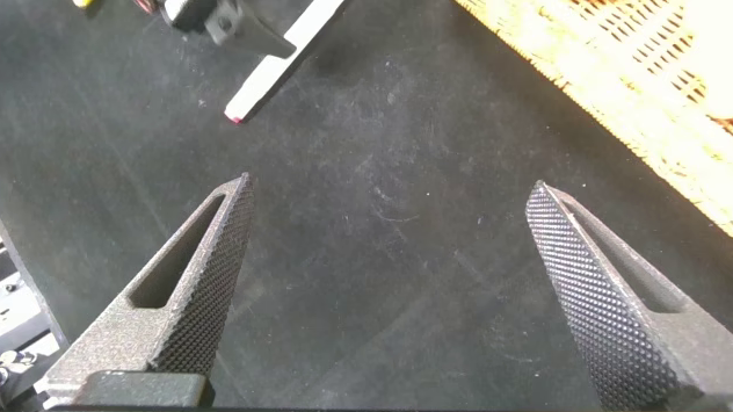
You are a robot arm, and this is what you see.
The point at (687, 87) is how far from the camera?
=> 24.1 centimeters.
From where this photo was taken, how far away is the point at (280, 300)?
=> 29.9 centimeters.
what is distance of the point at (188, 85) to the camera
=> 34.2 centimeters.
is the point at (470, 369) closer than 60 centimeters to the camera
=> Yes.
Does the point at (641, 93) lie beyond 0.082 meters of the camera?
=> Yes.
